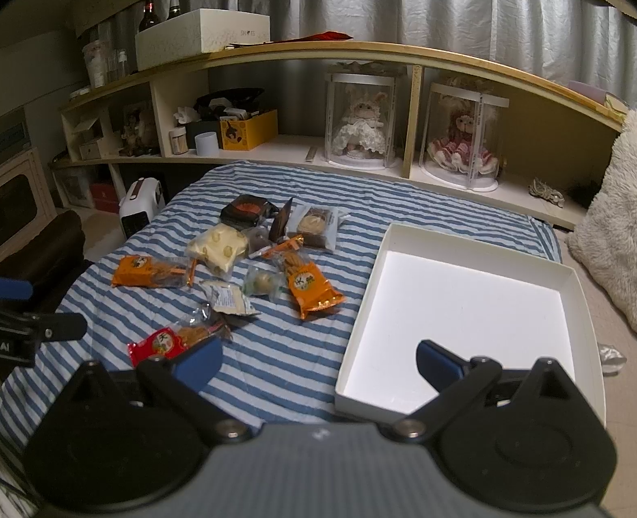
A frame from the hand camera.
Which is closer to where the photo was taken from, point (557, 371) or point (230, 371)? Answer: Point (557, 371)
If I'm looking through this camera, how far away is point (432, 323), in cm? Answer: 36.5 cm
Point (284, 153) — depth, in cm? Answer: 75.8 cm
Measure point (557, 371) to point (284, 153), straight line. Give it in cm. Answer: 77.6 cm
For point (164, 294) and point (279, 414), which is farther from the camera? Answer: Point (164, 294)
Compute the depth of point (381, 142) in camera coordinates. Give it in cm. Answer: 64.5 cm
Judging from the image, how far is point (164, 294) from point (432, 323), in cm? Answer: 37.1 cm
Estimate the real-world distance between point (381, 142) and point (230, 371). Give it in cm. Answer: 56.8 cm
